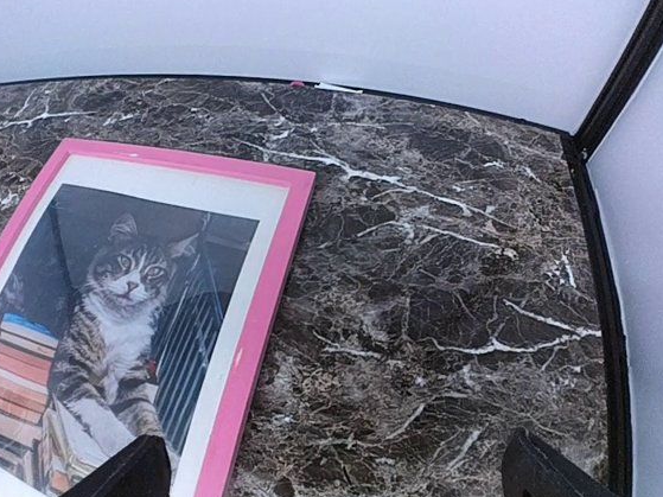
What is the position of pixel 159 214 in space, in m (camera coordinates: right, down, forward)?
(-0.174, -0.035, 0.385)

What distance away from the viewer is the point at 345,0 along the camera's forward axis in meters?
0.429

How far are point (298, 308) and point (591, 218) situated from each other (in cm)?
37.6

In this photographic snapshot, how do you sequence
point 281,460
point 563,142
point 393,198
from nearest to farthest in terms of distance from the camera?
point 281,460 < point 393,198 < point 563,142

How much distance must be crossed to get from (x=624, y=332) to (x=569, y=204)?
0.554 ft

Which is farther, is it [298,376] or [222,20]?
[222,20]

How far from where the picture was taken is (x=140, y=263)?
35.4 cm

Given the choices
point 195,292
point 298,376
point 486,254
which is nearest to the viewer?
point 298,376

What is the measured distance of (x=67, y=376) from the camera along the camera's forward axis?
29.3 centimetres

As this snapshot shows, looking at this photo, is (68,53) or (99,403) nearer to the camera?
(99,403)

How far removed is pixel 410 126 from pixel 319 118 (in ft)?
0.369

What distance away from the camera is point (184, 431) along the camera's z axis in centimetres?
28.1

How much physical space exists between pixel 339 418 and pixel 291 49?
0.448m

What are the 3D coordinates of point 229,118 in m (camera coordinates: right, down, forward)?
(-0.126, -0.161, 0.475)

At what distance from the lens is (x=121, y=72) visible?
544 millimetres

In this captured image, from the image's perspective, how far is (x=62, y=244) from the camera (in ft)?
1.183

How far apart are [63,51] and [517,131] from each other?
27.79 inches

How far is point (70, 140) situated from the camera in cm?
43.2

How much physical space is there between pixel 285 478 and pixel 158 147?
0.384 m

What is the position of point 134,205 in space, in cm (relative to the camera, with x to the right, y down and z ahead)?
(-20.6, -4.5, 39.0)

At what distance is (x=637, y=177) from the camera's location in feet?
1.339

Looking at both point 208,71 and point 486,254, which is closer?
point 486,254

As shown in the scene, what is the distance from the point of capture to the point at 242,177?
0.399 meters
